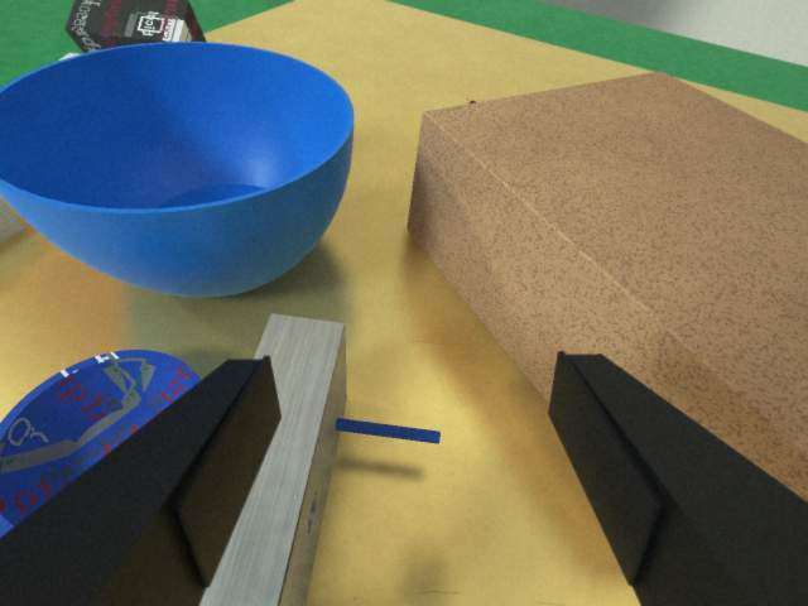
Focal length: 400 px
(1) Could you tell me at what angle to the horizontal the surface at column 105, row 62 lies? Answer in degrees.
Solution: Approximately 89 deg
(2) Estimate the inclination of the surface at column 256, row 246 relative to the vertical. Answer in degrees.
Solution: Approximately 11 deg
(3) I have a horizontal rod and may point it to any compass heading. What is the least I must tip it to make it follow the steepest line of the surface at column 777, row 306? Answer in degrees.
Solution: Approximately 0 deg
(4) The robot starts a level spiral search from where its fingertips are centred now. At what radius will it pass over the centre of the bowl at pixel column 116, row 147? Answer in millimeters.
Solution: Approximately 207 mm
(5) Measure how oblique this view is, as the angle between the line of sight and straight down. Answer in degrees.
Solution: Approximately 40 deg
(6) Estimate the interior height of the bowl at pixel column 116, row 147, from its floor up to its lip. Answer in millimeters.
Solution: Approximately 87 mm
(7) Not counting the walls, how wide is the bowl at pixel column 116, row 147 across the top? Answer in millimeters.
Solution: Approximately 174 mm
